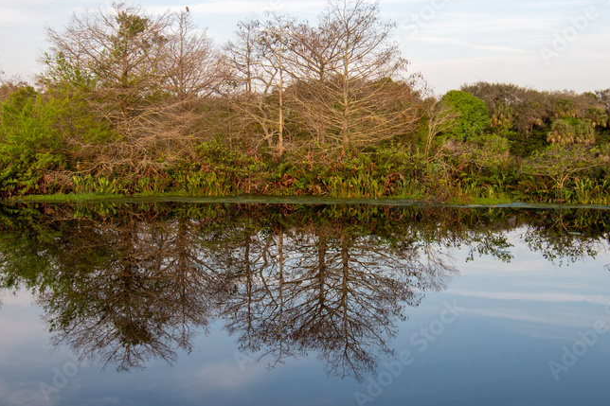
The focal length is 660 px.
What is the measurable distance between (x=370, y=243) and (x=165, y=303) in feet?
15.9

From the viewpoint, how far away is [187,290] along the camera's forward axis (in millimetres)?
8369

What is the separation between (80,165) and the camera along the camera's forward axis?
20.3 metres

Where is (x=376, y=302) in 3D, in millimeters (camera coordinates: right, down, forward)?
(845, 1170, 7810)

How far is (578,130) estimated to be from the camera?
4606 centimetres

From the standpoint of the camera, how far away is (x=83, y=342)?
255 inches

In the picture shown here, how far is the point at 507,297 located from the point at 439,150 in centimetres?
1200

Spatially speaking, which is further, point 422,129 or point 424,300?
point 422,129

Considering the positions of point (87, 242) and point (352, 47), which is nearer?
point (87, 242)

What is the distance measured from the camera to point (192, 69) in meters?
21.4

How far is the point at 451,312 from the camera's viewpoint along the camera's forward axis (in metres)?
7.43

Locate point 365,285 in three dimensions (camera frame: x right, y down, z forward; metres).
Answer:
(0.78, 1.06, 8.57)

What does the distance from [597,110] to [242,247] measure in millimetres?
45515

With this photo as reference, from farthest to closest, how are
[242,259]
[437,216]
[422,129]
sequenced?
[422,129], [437,216], [242,259]

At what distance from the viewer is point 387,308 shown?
25.0 ft

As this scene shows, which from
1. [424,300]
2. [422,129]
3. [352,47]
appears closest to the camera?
[424,300]

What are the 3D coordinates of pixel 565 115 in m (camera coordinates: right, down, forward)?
(20.16, -6.75, 50.50)

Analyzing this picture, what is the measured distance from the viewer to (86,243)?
11.8m

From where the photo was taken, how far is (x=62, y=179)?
20240 millimetres

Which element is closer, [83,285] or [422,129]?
[83,285]

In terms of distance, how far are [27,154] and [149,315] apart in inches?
593

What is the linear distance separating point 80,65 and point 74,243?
1058 cm

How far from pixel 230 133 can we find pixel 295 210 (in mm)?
5781
